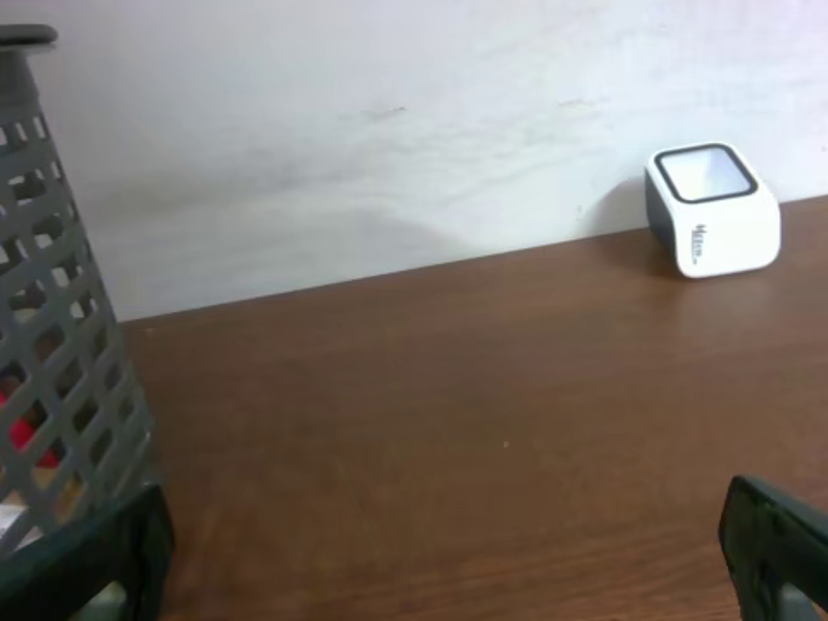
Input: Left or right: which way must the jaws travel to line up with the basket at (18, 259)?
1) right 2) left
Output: 2) left
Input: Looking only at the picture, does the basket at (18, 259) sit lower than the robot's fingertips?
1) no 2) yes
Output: 1) no
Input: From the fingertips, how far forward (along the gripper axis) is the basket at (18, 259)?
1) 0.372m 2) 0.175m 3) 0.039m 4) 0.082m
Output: 2) 0.175m
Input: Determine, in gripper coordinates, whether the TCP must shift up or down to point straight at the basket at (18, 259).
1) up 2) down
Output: 2) down
